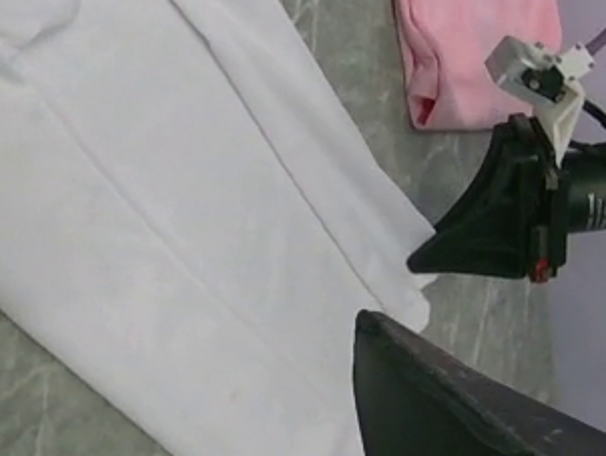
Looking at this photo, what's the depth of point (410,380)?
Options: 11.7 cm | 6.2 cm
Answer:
11.7 cm
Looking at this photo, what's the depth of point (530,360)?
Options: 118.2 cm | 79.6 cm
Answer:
79.6 cm
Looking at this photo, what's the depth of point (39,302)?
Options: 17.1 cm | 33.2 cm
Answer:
33.2 cm
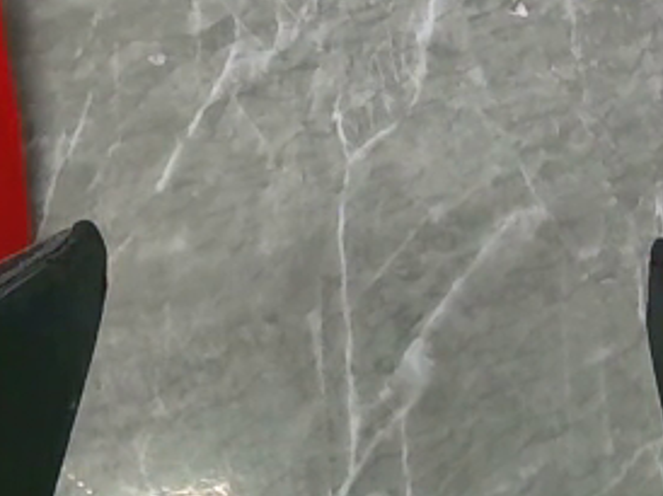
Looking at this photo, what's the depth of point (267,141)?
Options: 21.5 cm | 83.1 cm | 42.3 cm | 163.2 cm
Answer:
42.3 cm
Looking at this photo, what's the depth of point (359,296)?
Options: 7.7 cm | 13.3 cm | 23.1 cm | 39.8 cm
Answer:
39.8 cm
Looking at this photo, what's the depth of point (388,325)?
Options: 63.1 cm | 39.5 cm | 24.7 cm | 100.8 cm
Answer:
39.5 cm
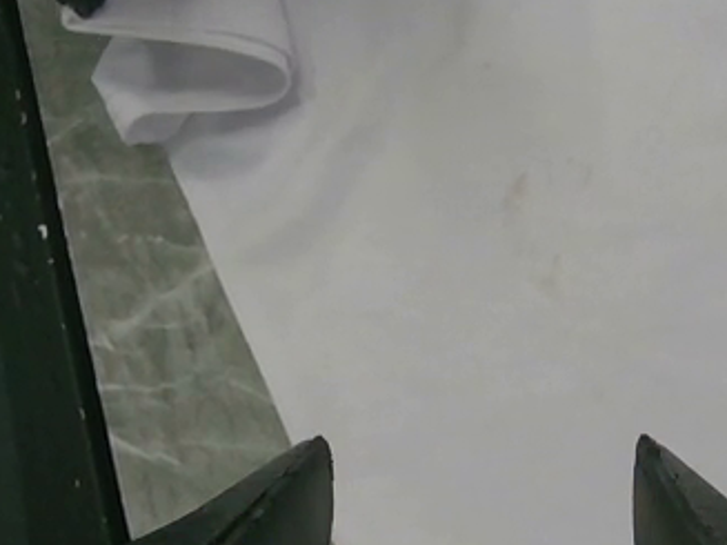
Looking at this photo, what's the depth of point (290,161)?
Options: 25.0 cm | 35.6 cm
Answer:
35.6 cm
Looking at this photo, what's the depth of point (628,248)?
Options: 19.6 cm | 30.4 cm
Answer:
30.4 cm
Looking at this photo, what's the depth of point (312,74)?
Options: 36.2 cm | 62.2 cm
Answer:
36.2 cm
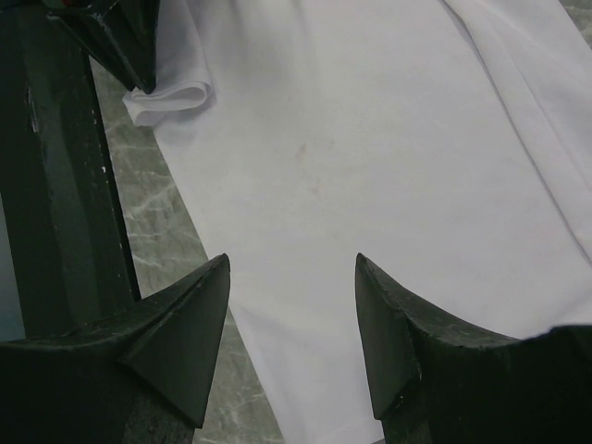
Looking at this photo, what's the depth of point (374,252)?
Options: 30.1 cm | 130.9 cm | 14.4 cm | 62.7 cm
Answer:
30.1 cm
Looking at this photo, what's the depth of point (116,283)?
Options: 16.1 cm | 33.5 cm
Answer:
33.5 cm
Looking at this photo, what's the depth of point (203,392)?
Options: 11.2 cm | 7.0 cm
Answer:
11.2 cm
